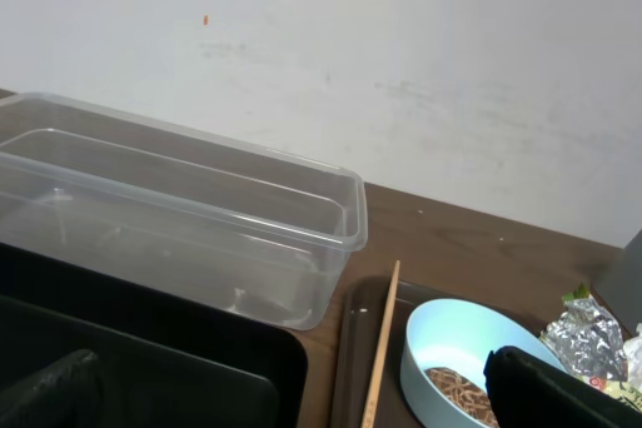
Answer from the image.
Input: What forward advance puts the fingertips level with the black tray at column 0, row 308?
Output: Measured along the approach axis, the fingertips are short of the black tray at column 0, row 308 by 0.154 m.
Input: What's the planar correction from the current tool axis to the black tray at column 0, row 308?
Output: To line the gripper up with the black tray at column 0, row 308 in its own frame, it should move 0.205 m to the left and 0.102 m down.
